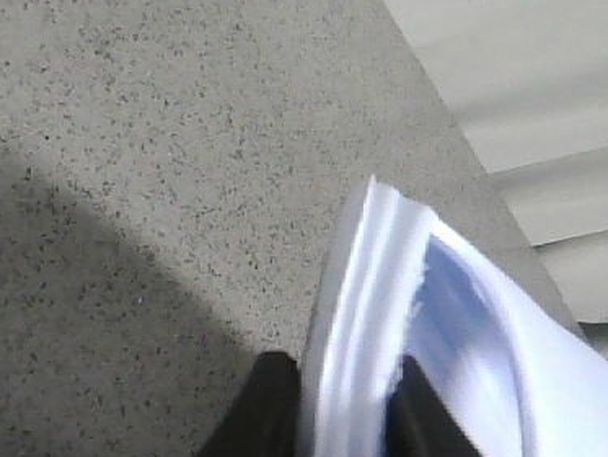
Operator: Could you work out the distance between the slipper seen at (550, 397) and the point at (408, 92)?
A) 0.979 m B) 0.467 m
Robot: B) 0.467 m
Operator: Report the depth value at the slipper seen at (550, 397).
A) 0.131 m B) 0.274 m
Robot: A) 0.131 m
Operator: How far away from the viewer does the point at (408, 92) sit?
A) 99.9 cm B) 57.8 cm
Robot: B) 57.8 cm
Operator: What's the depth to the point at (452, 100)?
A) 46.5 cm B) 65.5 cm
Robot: B) 65.5 cm
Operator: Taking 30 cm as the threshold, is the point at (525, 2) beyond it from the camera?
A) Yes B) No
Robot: A) Yes
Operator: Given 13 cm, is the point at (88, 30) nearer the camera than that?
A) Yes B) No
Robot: B) No
